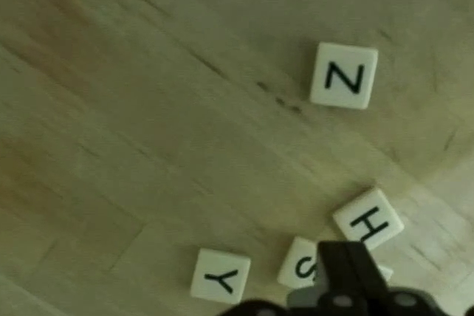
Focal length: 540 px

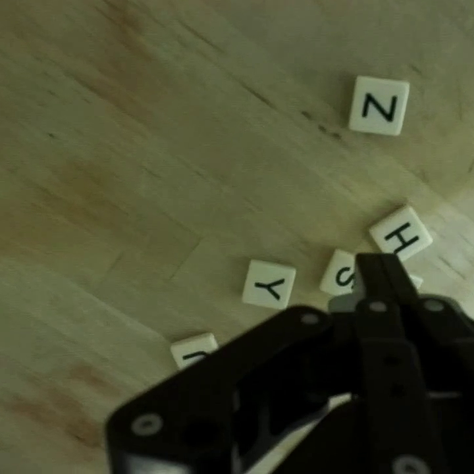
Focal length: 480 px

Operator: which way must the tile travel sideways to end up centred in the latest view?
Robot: Left
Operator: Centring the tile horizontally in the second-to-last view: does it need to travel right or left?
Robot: Left
